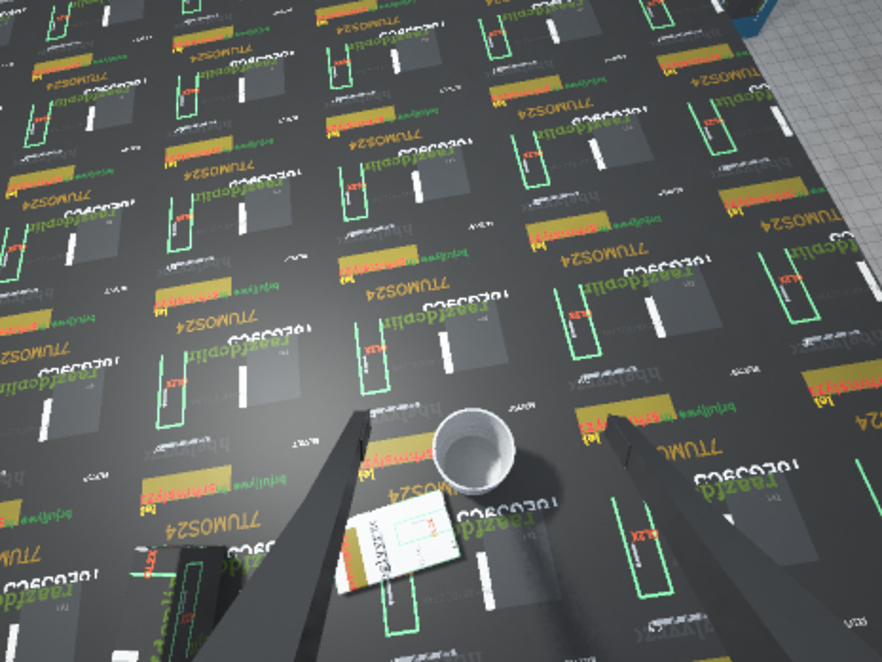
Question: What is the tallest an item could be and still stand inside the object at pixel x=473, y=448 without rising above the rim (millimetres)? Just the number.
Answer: 63

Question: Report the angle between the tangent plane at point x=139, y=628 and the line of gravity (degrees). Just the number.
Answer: 90

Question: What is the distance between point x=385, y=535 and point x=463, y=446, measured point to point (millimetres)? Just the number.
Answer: 75

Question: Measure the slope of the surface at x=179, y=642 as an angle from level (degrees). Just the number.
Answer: 90

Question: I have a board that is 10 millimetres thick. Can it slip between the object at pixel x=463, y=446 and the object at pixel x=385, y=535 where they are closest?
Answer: no

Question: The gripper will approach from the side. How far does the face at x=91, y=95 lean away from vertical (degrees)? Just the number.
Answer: 90

